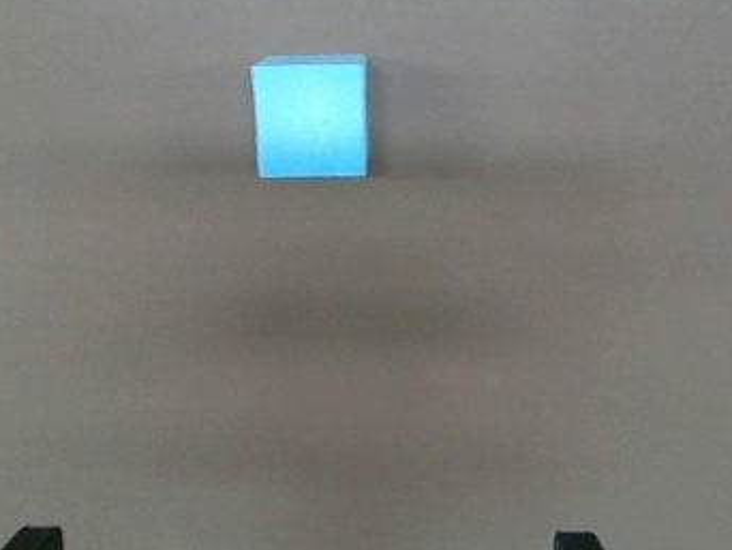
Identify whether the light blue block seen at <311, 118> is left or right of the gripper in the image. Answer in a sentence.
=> From the hand's current position, the light blue block seen at <311, 118> is to the left.
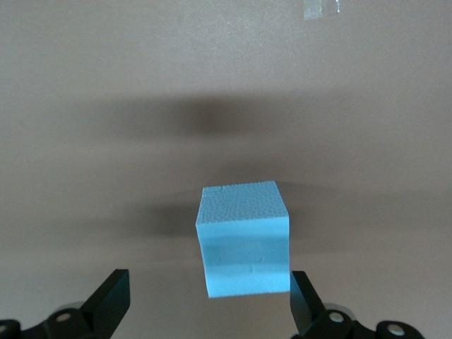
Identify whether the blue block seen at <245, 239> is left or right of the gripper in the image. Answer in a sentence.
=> From the hand's current position, the blue block seen at <245, 239> is to the right.
